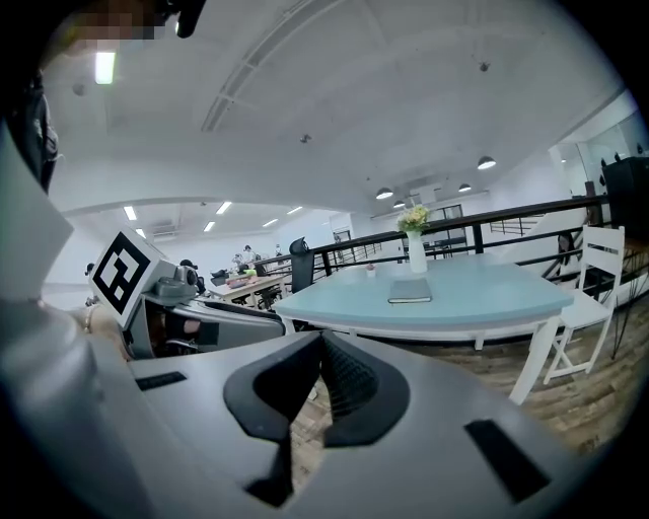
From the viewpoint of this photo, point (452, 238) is 5.29 meters away.
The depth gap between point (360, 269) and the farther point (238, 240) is 4.06 meters.
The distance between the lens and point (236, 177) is 2.44 meters.
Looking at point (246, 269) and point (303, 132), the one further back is point (246, 269).
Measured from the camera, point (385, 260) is 1.34 meters away.
